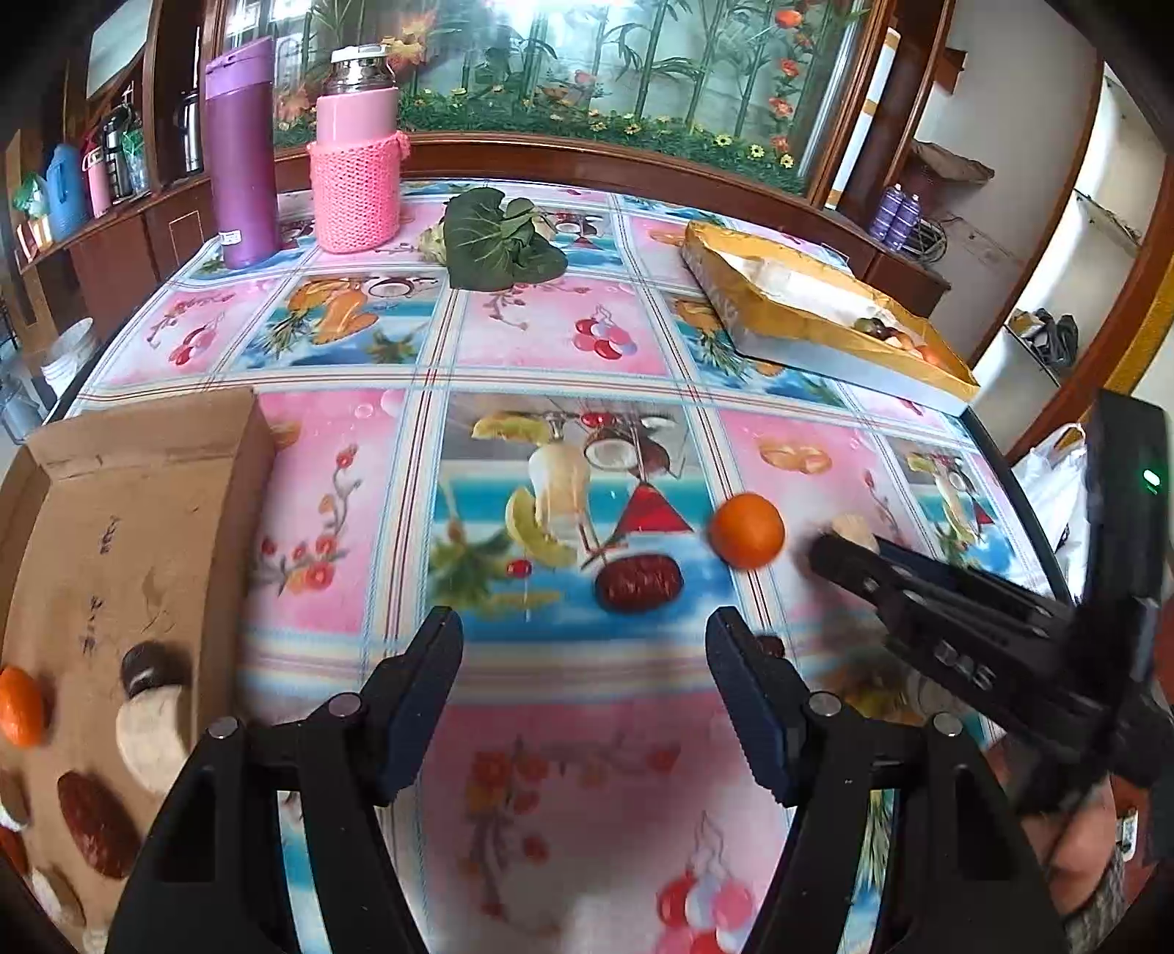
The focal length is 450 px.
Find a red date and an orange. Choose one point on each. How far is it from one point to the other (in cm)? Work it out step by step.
Red date: pixel (646, 581), depth ≈ 15.6 cm
Orange: pixel (748, 531), depth ≈ 16.8 cm
Difference in the image plane ≈ 4.5 cm
Depth difference = 16.8 − 15.6 = 1.2 cm
Distance = √(difference in the image plane² + depth difference²) = √(4.5² + 1.2²) = 4.7 cm
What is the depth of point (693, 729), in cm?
14.0
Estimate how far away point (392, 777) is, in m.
0.062
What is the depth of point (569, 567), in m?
0.172
